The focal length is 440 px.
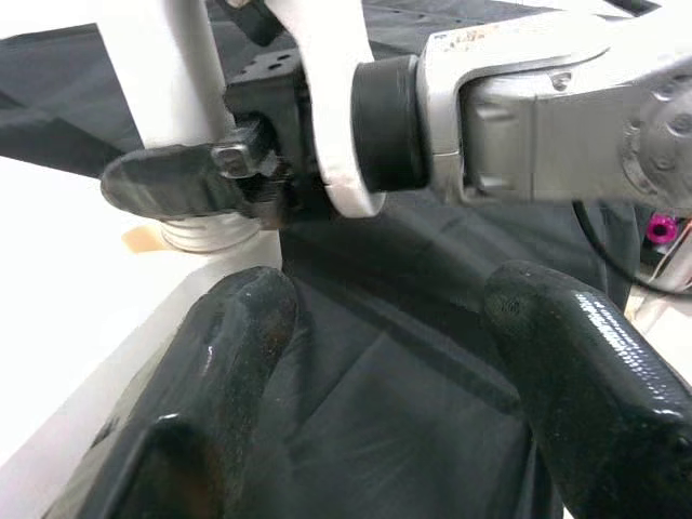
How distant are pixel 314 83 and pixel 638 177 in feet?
0.31

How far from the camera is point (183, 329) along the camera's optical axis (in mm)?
74

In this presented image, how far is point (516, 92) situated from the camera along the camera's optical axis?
0.12 metres

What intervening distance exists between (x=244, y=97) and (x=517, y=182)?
88mm

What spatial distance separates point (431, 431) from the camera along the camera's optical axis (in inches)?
7.68

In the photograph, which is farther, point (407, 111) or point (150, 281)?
point (150, 281)

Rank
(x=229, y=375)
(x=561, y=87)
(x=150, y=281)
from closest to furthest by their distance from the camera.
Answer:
(x=229, y=375), (x=561, y=87), (x=150, y=281)

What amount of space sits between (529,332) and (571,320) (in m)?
0.01

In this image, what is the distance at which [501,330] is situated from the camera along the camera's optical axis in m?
0.09

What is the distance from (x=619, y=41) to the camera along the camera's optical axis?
118 mm

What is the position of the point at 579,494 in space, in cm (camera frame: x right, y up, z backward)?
(3.4, -3.4, -6.4)

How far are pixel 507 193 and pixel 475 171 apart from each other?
0.041 ft

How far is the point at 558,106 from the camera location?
119mm

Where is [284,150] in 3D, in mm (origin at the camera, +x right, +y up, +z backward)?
(-20, 34, -138)

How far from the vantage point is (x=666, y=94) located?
0.11 meters

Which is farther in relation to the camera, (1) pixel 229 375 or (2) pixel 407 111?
(2) pixel 407 111

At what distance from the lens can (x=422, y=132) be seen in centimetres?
13.1

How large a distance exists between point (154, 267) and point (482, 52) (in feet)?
0.47

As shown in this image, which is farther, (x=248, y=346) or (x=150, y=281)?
(x=150, y=281)

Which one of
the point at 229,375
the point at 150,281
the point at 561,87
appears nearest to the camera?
the point at 229,375

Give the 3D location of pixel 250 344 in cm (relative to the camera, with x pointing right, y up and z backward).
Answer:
(-1.6, -1.4, -7.2)

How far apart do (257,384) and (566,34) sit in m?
0.12

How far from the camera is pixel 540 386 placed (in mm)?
73
